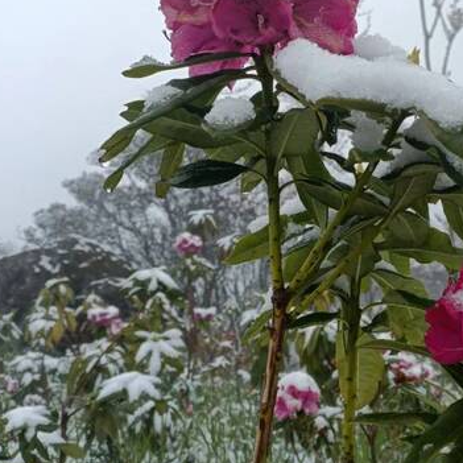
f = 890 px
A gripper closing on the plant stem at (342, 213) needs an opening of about 0.7 cm.
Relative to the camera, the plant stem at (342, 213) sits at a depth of 60.5 cm.
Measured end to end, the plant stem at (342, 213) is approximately 14.6 cm.
